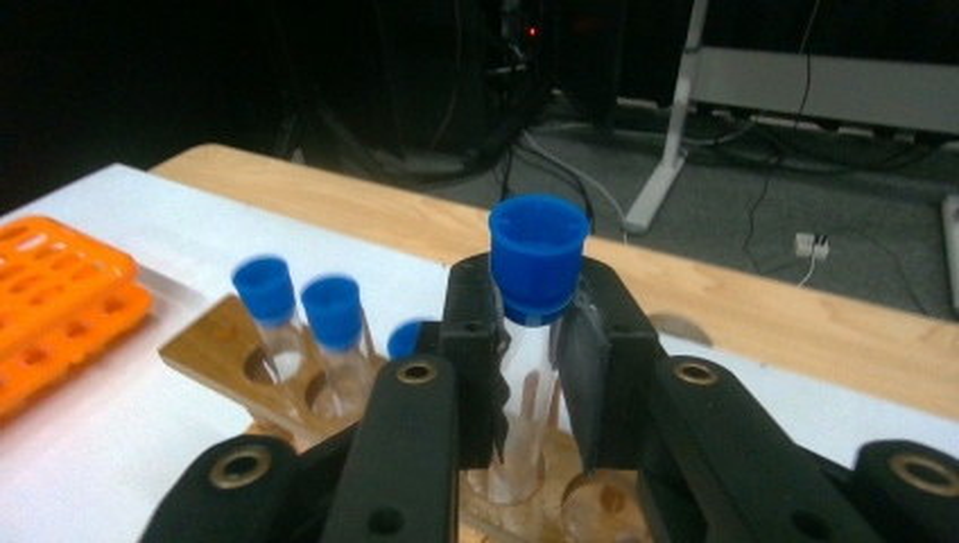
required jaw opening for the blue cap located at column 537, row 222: 1.2 cm
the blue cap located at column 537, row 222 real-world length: 1.9 cm
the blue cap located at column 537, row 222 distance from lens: 7.1 cm
